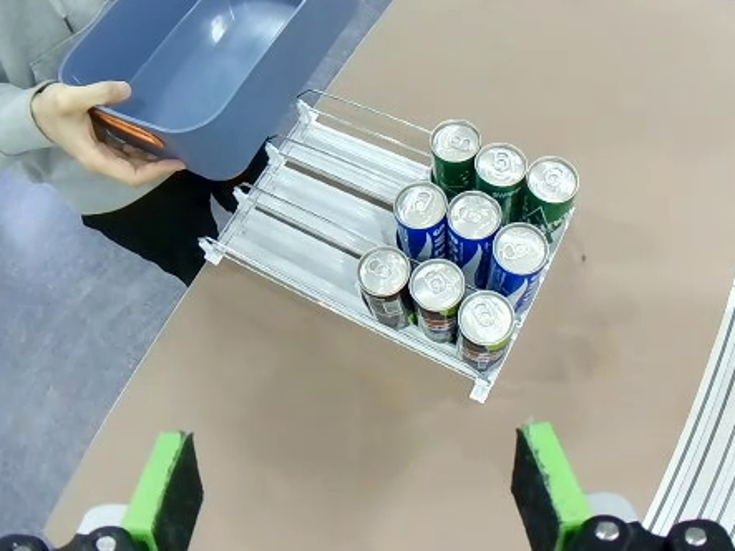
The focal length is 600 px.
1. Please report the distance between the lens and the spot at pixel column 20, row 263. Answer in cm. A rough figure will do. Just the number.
182
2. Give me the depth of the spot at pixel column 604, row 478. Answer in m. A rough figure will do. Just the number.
0.58
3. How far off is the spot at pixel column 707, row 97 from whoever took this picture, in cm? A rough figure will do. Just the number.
72
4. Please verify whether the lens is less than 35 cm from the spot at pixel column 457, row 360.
no
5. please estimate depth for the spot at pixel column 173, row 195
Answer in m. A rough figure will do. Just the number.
0.82
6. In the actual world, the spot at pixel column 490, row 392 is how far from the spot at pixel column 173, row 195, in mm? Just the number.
511
